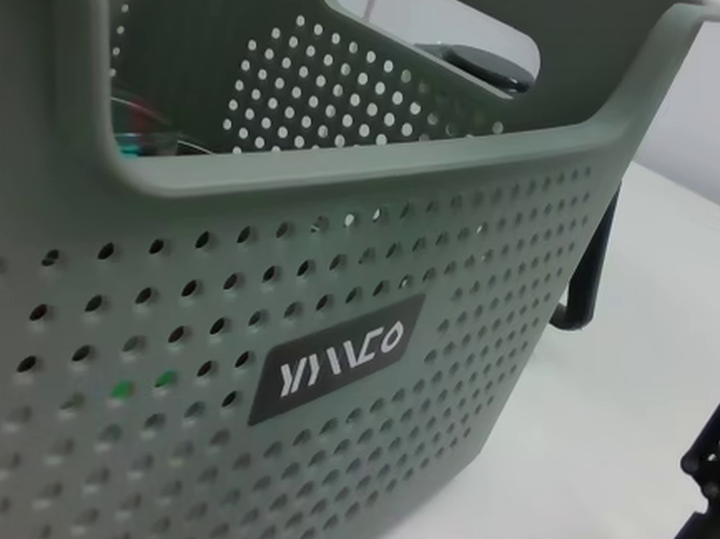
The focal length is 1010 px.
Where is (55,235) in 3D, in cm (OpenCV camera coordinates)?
(-4.7, -0.5, 15.5)

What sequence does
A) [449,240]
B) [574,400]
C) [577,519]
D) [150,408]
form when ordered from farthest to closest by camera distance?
[574,400] → [577,519] → [449,240] → [150,408]

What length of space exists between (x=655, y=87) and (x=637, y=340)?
289 millimetres

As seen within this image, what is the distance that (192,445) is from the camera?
21.1 centimetres

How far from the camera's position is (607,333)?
1.842 feet

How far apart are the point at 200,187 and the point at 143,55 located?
13.01 inches

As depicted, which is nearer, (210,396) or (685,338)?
(210,396)

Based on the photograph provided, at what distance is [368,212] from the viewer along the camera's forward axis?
0.213 meters

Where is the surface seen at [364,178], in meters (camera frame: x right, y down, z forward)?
(0.001, -0.017, 0.192)

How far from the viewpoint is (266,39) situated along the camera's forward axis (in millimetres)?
462

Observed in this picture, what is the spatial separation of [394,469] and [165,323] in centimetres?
13.9

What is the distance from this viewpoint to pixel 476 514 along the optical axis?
378 millimetres

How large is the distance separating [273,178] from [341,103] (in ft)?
0.926

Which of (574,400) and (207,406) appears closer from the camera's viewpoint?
(207,406)

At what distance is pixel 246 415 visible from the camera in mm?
220

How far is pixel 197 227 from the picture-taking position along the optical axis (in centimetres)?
17.6

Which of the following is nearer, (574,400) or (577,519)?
(577,519)

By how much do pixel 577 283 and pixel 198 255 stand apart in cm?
33.9

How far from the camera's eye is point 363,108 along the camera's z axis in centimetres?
44.4

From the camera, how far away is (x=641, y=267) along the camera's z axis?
2.215ft

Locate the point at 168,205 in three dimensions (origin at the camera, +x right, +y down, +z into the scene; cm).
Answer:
(-3.0, -1.0, 15.9)

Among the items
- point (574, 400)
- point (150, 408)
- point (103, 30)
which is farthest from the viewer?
point (574, 400)

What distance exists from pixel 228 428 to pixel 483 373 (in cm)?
13.2
